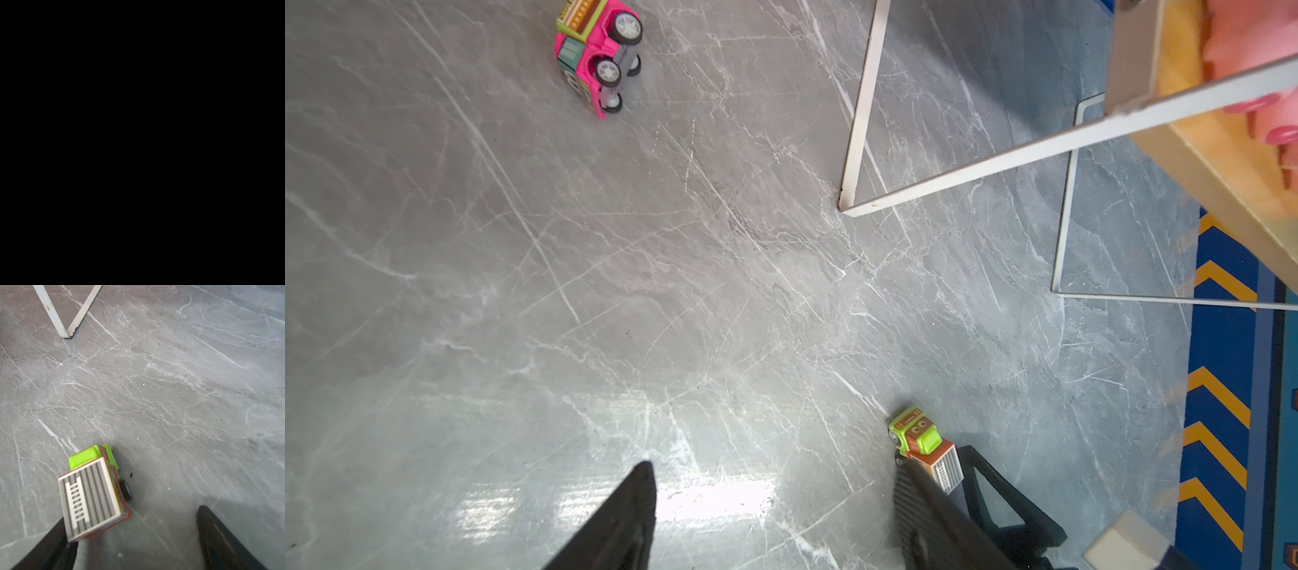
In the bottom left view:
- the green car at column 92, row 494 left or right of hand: left
